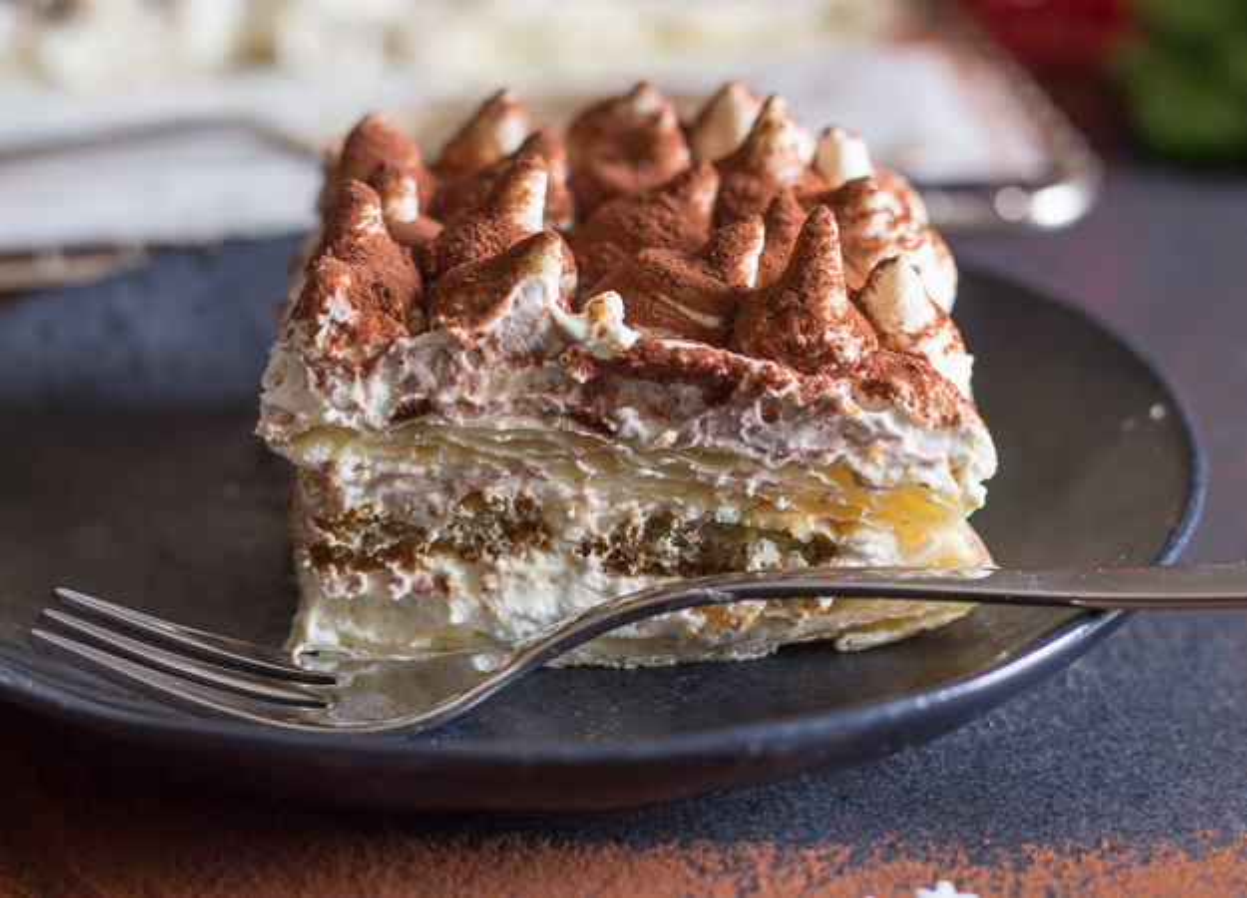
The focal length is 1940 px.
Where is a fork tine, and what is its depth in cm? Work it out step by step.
Pixel: (168, 685)
Edge pixels: (26, 639), (306, 727)
Span in pixels = sqrt((306 - 26)**2 + (727 - 639)**2) = 294 px
Actual span ~ 3.1 cm
Depth = focal length * actual span / span in pixels = 1940 * 3.1 / 294 = 20.5 cm
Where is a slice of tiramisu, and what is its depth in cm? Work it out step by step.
Pixel: (619, 398)
Edge pixels: (260, 428), (966, 368)
Span in pixels = sqrt((966 - 260)**2 + (428 - 368)**2) = 709 px
Actual span ~ 8.1 cm
Depth = focal length * actual span / span in pixels = 1940 * 8.1 / 709 = 22.2 cm
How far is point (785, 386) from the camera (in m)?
0.211
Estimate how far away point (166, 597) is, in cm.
24.4
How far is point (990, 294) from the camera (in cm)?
28.7
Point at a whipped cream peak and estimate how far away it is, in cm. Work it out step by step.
Pixel: (358, 284)
Edge pixels: (354, 364), (364, 184)
Span in pixels = sqrt((364 - 354)**2 + (364 - 184)**2) = 180 px
Actual span ~ 2.0 cm
Depth = focal length * actual span / span in pixels = 1940 * 2.0 / 180 = 21.6 cm
